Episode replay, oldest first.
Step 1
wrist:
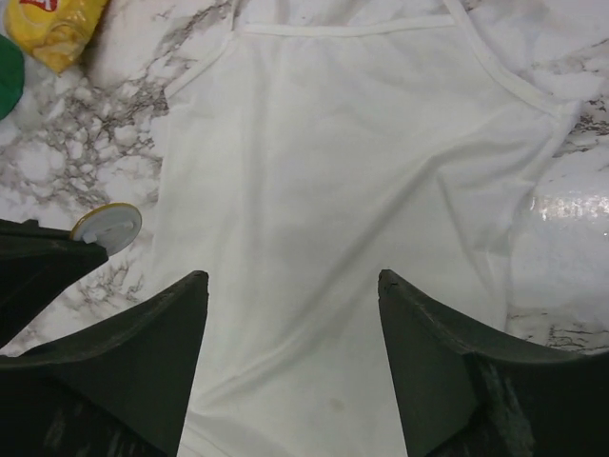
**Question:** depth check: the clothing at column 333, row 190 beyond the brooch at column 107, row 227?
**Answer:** yes

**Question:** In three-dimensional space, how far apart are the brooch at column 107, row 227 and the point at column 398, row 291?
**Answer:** around 17.6 cm

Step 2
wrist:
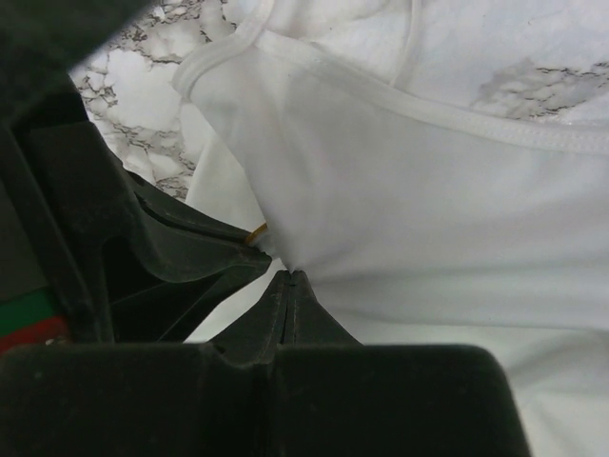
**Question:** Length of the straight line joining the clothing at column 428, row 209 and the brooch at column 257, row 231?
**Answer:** around 6.9 cm

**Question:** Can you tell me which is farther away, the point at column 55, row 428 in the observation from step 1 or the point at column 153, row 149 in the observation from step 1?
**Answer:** the point at column 153, row 149 in the observation from step 1

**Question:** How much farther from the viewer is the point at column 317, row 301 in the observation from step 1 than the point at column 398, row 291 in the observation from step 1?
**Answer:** around 16.3 cm

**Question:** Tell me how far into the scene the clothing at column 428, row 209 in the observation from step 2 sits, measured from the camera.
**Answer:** around 14.8 cm

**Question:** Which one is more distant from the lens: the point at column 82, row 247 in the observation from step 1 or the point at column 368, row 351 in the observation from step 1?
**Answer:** the point at column 368, row 351 in the observation from step 1

